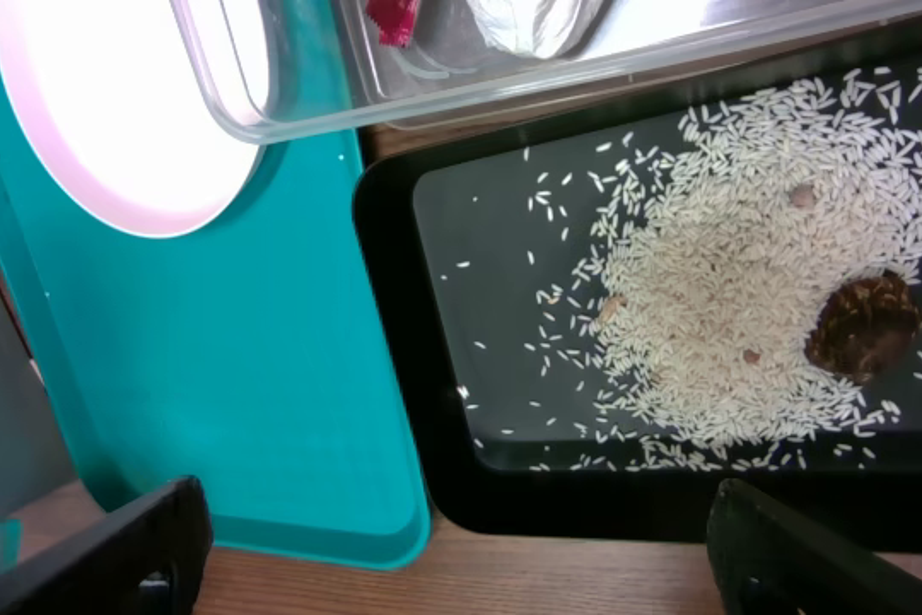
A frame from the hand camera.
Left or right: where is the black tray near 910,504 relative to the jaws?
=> Right
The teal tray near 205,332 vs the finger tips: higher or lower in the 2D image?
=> Higher
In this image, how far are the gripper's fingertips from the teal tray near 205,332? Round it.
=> 30 centimeters
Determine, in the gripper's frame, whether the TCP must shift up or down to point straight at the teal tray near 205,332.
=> Down
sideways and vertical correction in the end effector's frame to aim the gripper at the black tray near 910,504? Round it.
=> Right: 19 centimeters, then down: 10 centimeters
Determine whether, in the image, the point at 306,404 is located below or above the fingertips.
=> Above
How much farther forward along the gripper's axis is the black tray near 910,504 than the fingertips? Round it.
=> 10 centimeters
